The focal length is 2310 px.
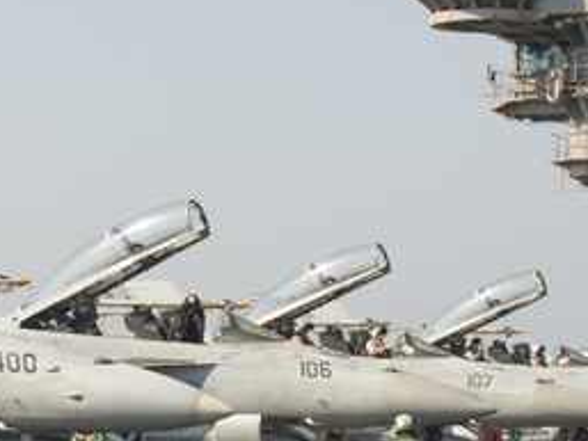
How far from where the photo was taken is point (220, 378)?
28.9m

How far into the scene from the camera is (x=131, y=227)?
28479 mm

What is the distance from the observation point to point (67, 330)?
28797 mm

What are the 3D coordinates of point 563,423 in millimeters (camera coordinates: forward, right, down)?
(33704, 3866, 2932)

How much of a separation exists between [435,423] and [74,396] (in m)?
7.56

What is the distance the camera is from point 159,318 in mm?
30749

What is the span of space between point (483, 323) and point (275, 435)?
9486 mm

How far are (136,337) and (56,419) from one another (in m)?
6.48

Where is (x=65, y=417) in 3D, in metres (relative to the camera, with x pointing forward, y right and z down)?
(23.80, -2.36, 2.04)

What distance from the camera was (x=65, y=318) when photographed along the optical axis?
28.7 m

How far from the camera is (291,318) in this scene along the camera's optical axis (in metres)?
36.9

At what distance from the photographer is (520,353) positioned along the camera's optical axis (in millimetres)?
41778

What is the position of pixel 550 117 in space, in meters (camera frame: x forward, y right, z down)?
(58.17, 6.33, -2.55)

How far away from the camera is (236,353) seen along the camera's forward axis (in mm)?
29252

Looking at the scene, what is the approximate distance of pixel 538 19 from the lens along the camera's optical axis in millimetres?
55276
